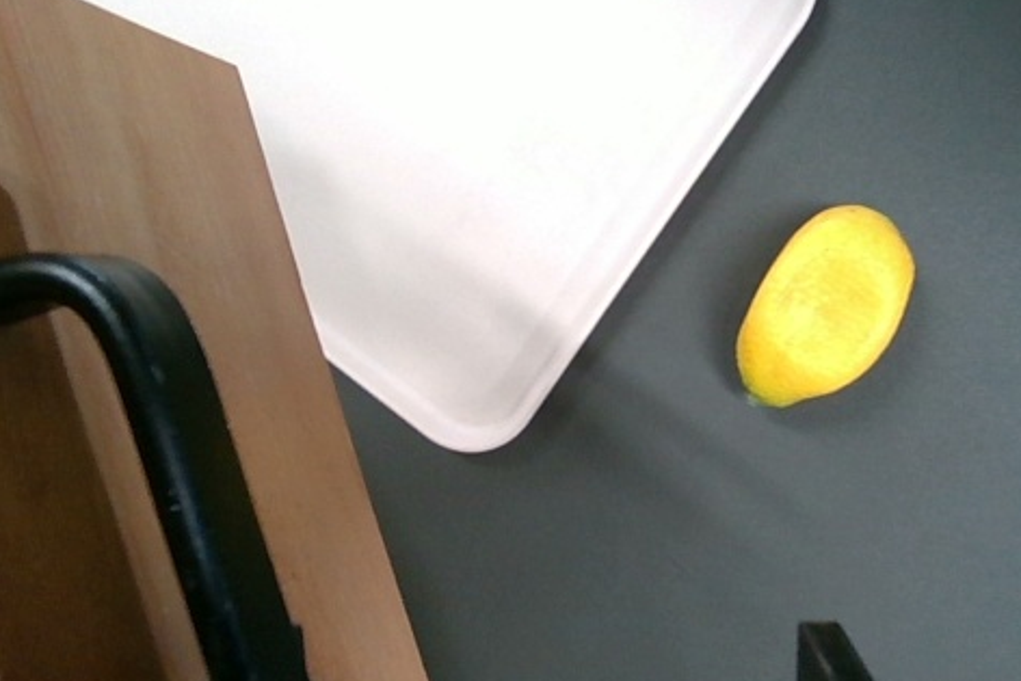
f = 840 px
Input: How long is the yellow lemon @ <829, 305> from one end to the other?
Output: 9 cm
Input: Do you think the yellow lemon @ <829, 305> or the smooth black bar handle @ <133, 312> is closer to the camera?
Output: The smooth black bar handle
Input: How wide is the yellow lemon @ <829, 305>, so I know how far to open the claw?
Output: 5 cm
